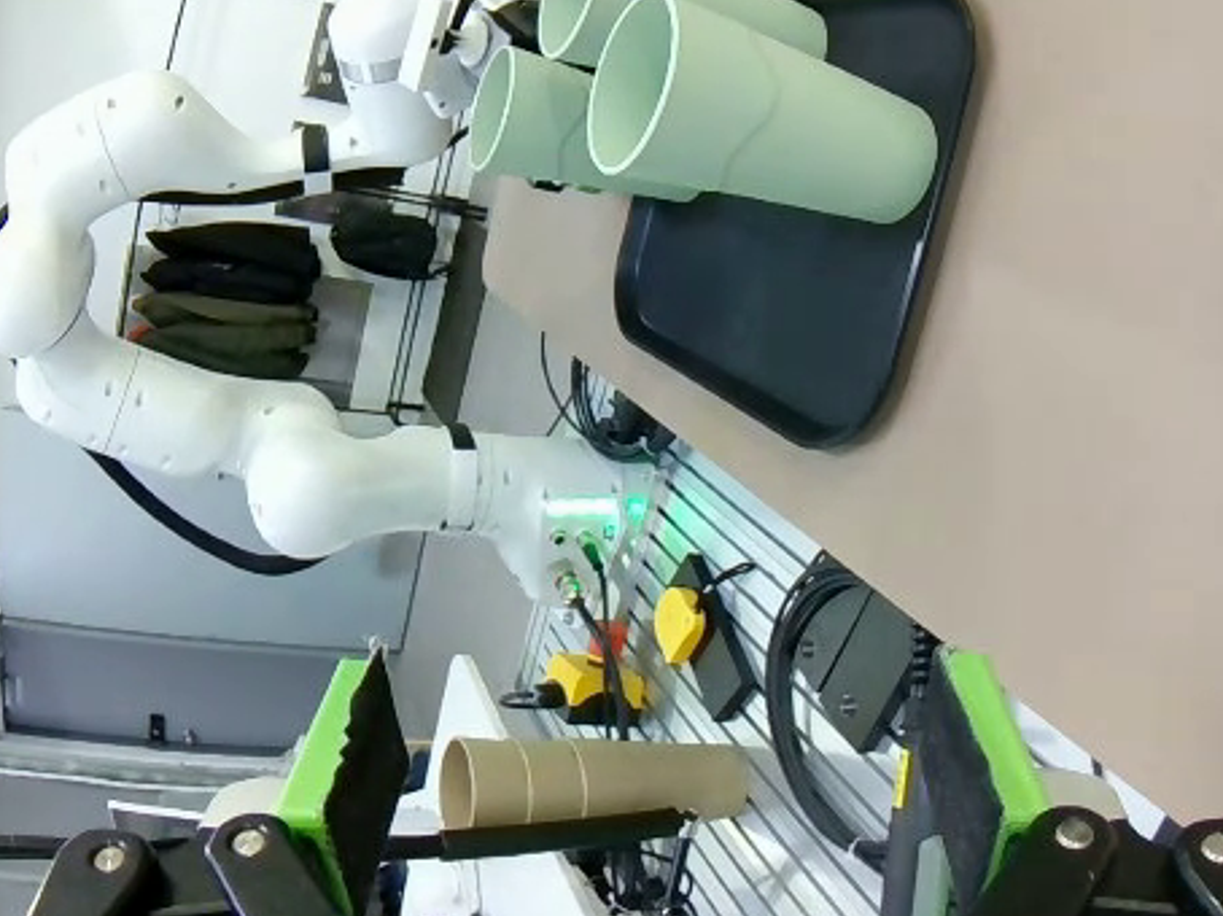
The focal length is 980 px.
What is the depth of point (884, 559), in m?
0.469
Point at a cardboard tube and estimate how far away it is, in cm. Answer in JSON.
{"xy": [629, 777], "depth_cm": 73.1}
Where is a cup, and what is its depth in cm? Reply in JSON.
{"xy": [701, 103], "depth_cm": 39.5}
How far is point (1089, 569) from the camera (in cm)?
35.9
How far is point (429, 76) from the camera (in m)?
0.734
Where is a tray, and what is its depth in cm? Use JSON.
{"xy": [774, 305], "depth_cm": 58.2}
